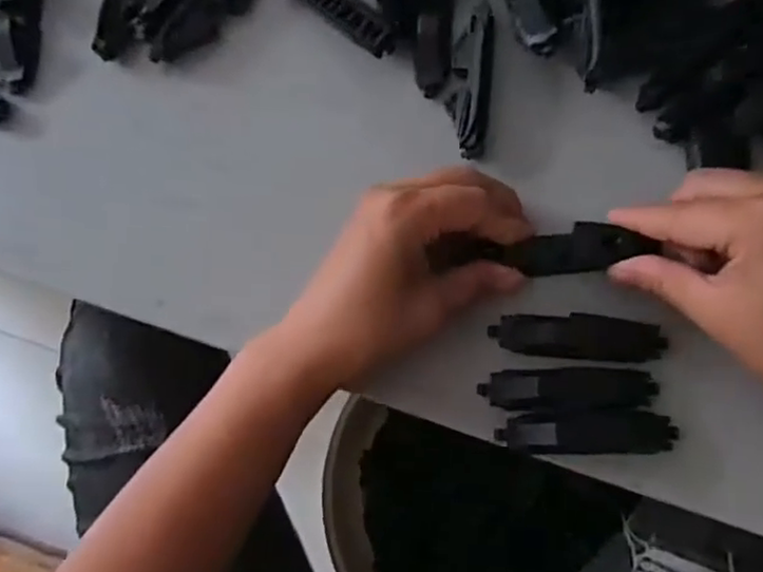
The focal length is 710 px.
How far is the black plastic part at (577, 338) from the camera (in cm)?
34.8
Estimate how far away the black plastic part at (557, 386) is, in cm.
34.5
